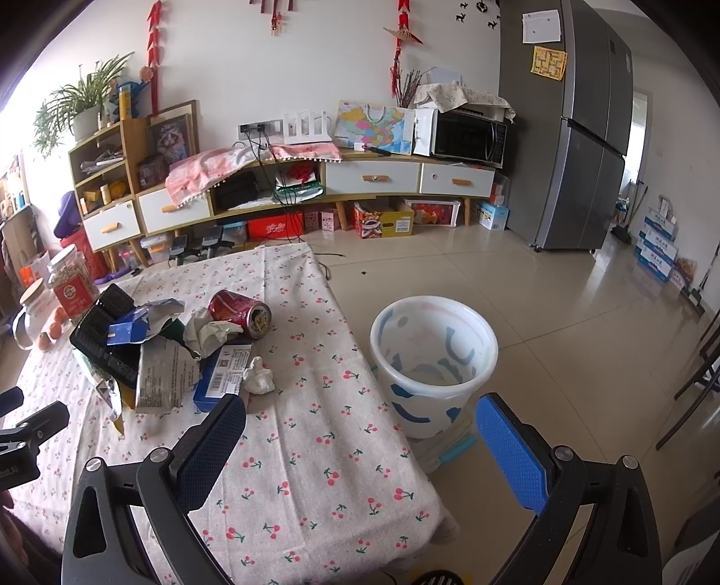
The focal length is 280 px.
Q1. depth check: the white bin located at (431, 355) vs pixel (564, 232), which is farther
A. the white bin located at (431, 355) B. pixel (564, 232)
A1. B.

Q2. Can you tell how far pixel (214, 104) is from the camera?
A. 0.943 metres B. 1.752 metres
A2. A.

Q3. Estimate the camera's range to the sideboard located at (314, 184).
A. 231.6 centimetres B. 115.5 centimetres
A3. B.

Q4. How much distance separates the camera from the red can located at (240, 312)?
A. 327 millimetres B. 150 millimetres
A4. A.

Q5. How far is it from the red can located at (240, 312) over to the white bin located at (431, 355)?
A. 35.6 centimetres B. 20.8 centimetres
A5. A.

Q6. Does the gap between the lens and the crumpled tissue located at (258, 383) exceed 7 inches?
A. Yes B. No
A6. A.

